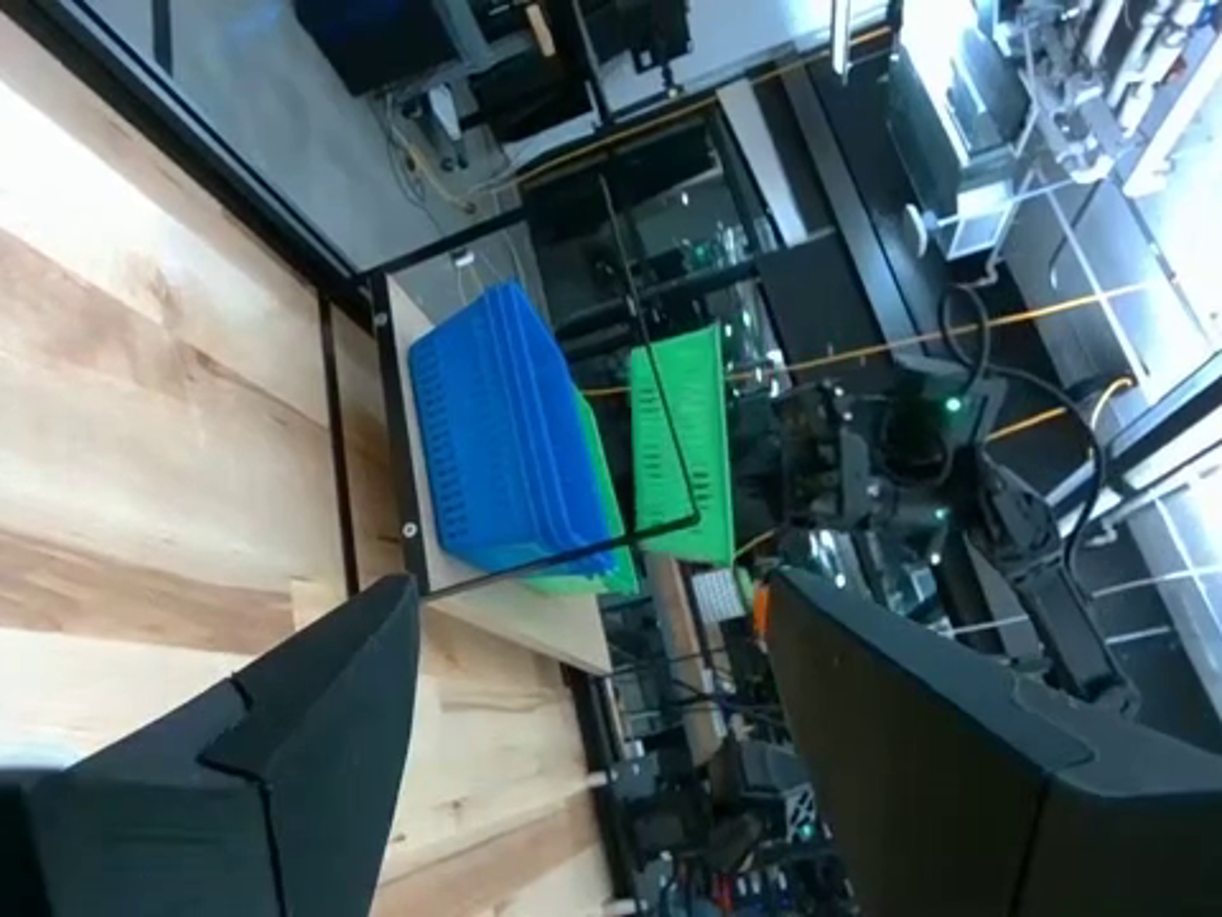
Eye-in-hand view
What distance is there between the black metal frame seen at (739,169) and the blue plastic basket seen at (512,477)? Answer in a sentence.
It's about 454.8 centimeters.

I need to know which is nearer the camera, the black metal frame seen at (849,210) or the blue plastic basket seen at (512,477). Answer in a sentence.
It's the blue plastic basket.

